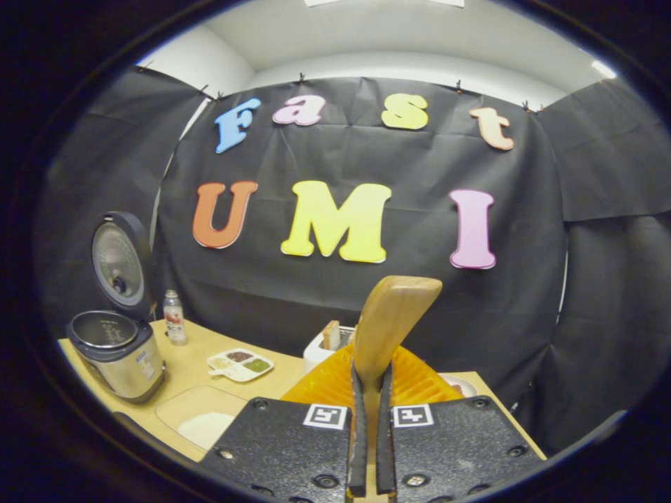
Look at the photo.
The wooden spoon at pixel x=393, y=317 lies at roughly 9.1 cm from the camera.
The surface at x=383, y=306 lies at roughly 9.1 cm from the camera.
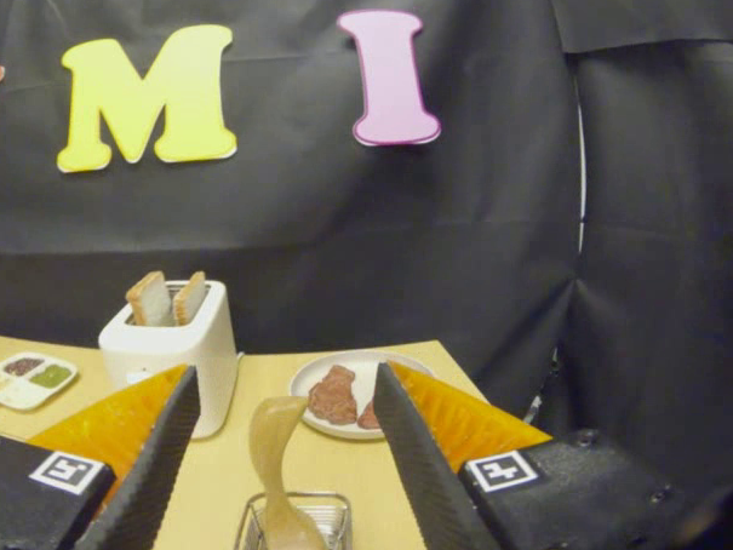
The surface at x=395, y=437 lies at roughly 13.0 cm from the camera.
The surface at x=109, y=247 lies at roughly 61.6 cm from the camera.
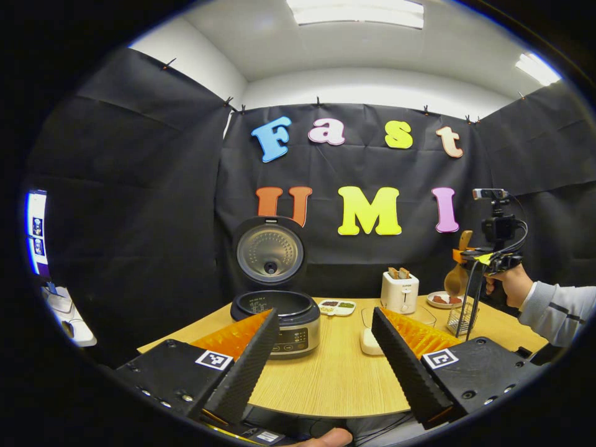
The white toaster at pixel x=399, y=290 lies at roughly 60.5 cm from the camera.
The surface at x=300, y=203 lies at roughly 105.1 cm from the camera.
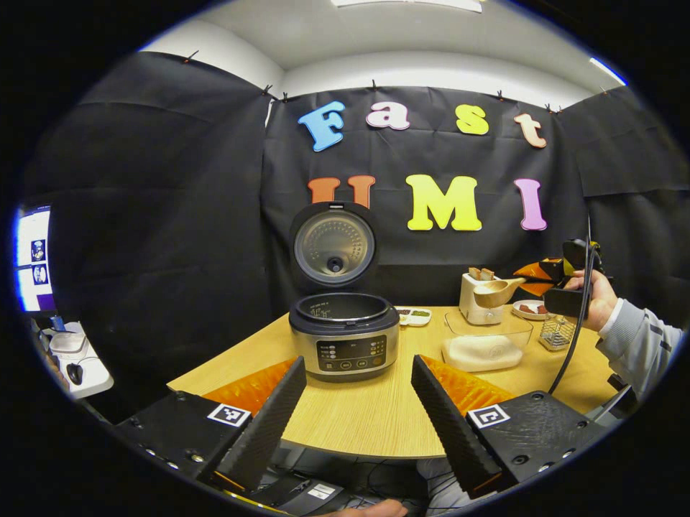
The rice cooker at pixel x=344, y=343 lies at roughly 36.4 cm from the camera.
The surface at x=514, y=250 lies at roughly 81.8 cm from the camera.
